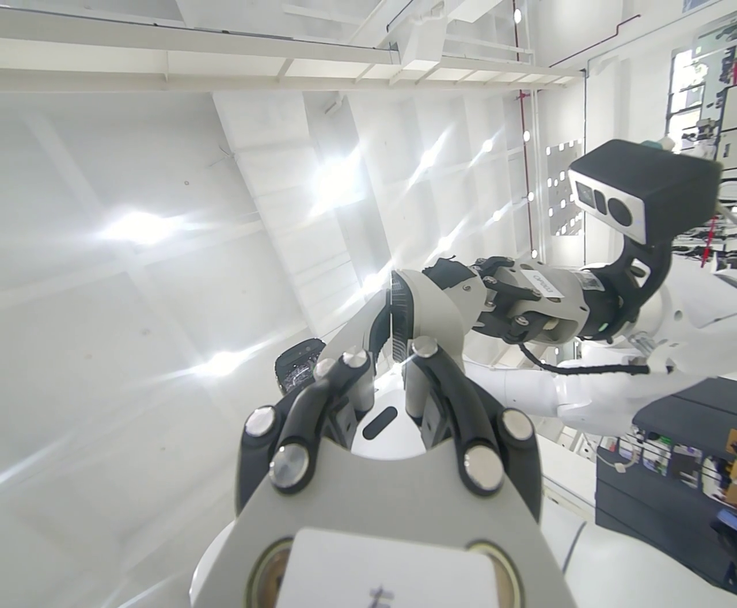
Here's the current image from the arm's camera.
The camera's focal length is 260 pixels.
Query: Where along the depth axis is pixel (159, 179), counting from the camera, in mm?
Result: around 2223 millimetres
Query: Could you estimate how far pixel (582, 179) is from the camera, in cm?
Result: around 18.0 centimetres
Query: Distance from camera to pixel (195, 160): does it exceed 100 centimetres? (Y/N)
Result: Y
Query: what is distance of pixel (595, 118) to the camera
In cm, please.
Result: around 499.3 centimetres
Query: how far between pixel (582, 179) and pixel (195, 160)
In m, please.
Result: around 3.125 metres
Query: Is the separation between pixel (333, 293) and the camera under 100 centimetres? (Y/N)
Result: N
